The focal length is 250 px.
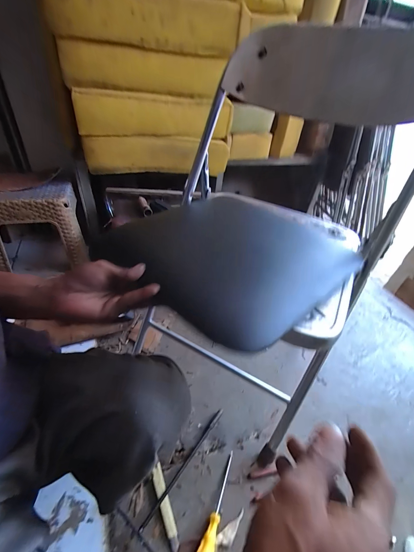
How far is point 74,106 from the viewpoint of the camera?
0.748m

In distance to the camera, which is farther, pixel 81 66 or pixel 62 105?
pixel 62 105

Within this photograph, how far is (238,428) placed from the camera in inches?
24.19

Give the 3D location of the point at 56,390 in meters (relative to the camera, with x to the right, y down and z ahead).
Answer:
(-0.192, 0.146, 0.305)

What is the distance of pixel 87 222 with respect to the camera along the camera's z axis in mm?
1028

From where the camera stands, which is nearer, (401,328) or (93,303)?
(93,303)

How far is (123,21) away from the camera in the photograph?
644mm

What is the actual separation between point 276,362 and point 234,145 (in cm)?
86.9

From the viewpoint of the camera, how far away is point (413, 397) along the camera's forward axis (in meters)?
0.746

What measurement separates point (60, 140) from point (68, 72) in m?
0.210

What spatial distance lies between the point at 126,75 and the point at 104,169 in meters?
0.287

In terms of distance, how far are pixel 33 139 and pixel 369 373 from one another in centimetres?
136.6

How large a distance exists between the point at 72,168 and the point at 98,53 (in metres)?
0.365

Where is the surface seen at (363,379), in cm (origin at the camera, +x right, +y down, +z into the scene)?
(47.6, 31.9, 77.7)

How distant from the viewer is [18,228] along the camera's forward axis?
42.20 inches

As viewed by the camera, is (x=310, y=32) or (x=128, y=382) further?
(x=310, y=32)

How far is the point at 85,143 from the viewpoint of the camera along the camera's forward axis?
2.708 ft

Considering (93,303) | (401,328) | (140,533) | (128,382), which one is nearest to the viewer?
(128,382)

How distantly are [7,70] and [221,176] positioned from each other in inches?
29.82

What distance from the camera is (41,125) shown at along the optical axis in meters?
0.826

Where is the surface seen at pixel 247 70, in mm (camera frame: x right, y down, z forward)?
(79, -403, 507)

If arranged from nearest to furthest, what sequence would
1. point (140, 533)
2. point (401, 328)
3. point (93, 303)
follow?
point (93, 303), point (140, 533), point (401, 328)

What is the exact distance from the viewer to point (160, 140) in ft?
2.905
